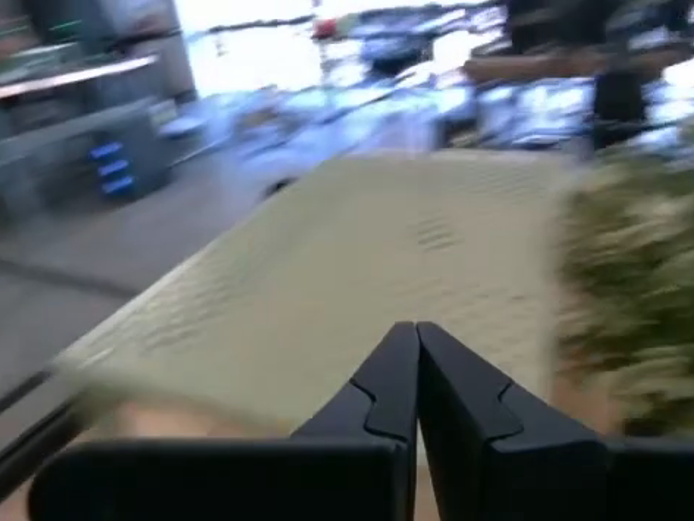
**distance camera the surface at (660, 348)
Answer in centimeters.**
19 cm.

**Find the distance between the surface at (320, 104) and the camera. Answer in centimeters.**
427 cm.

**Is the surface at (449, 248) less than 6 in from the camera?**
No.

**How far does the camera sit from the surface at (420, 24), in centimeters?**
367 cm.

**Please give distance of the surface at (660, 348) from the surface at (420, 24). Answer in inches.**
156 in.

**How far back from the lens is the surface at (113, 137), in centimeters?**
343 cm.

